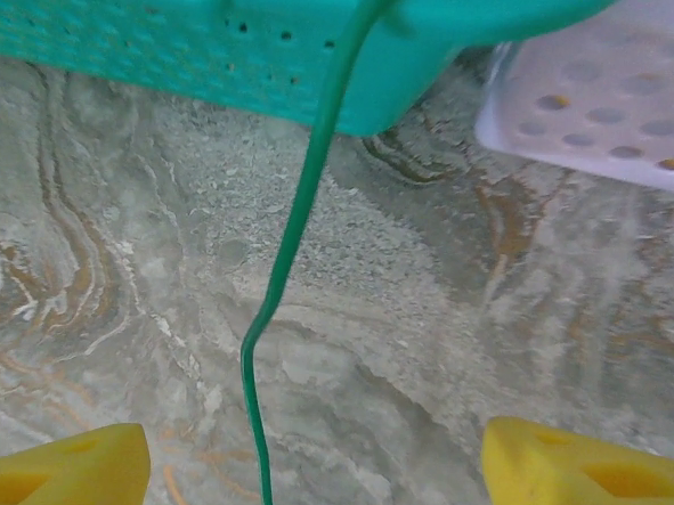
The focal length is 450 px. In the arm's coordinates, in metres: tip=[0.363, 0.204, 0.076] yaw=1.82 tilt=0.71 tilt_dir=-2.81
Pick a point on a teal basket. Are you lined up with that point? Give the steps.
Teal basket: at (254, 56)
Going straight down, the gripper lands at: (326, 424)
Error right in the image ≈ -0.013 m
Error up in the image ≈ 0.090 m
Image right, in the arm's axes = (cos(yaw), sin(yaw)) = (cos(1.82), sin(1.82)) = (-0.247, 0.969)
Image up, in the arm's axes = (-sin(yaw), cos(yaw)) = (-0.969, -0.247)
Move = error right * image right + error up * image up = -0.013 * (-0.247, 0.969) + 0.090 * (-0.969, -0.247) = (-0.084, -0.035) m
Target = tip + move = (0.363, 0.204) + (-0.084, -0.035) = (0.279, 0.169) m
Distance to move = sqrt((-0.084)^2 + (-0.035)^2) = 0.091 m
Lined up (within 0.02 m)? 0.091 >= 0.02, so no
